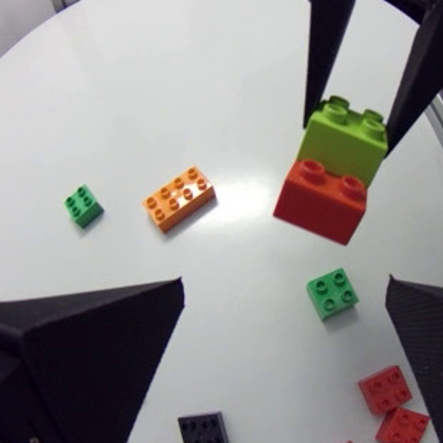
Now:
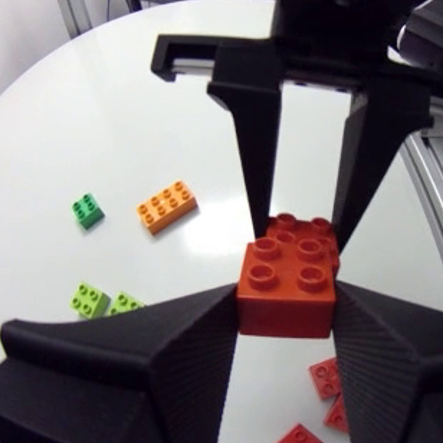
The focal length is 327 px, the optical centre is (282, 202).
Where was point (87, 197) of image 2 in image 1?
[81, 191]
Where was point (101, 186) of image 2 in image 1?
[99, 181]
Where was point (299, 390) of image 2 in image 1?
[346, 410]
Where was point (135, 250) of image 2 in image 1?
[144, 252]
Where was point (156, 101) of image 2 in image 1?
[156, 74]
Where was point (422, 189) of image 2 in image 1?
out of view
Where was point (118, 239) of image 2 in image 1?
[122, 239]
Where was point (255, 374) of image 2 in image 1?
[299, 394]
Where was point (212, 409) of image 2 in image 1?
on the gripper
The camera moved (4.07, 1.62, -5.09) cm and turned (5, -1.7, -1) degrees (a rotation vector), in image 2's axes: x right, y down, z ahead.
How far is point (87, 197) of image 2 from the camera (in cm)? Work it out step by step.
Match in image 1: (81, 191)
Lens distortion: too large to triangulate
Depth ≈ 34.4 cm
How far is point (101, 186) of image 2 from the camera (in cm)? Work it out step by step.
Match in image 1: (99, 181)
Lens distortion: too large to triangulate
Depth ≈ 38.2 cm
